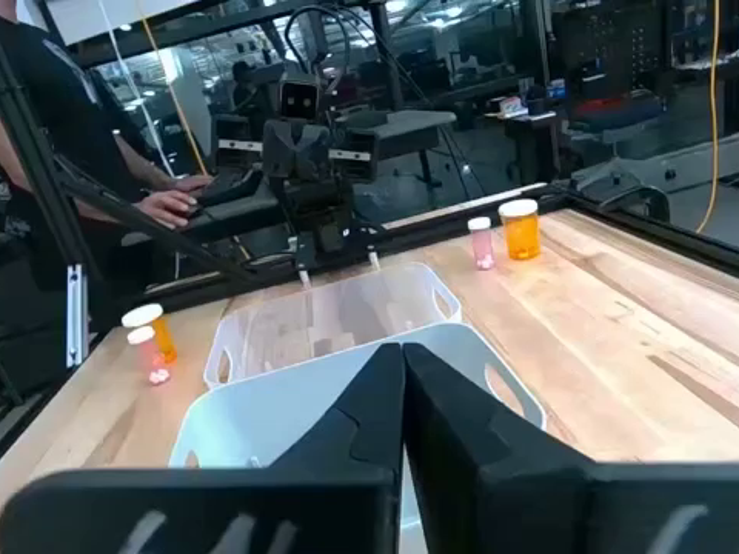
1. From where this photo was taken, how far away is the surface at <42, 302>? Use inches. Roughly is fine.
Maybe 31 inches.
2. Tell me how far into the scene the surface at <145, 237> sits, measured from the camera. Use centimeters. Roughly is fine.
The camera is 79 centimeters from the surface at <145, 237>.
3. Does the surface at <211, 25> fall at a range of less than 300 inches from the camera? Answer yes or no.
yes
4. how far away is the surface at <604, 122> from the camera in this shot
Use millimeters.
2206 millimeters or so.
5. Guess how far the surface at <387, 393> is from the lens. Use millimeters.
Approximately 78 millimeters.
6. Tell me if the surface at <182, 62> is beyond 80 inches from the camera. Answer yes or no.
yes
